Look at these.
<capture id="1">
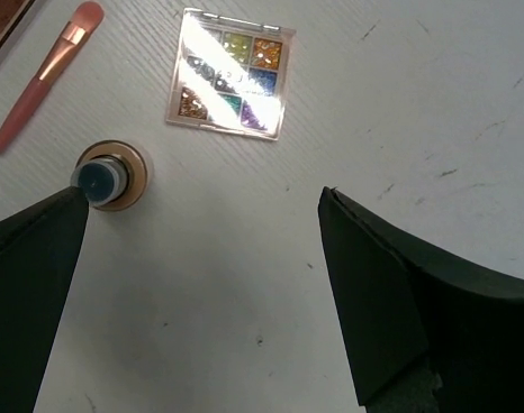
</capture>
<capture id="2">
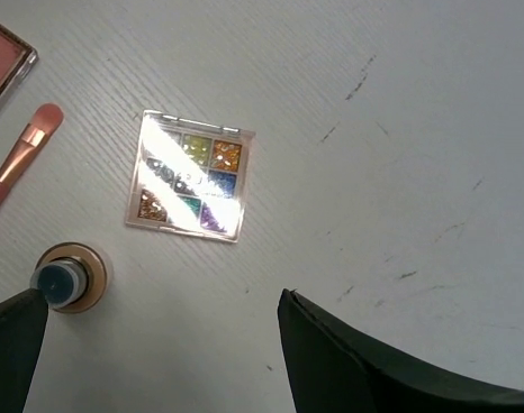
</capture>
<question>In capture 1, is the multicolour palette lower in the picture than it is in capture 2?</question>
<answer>no</answer>
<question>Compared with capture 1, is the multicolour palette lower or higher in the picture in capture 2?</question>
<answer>lower</answer>
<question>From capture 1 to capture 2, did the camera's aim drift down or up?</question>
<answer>up</answer>
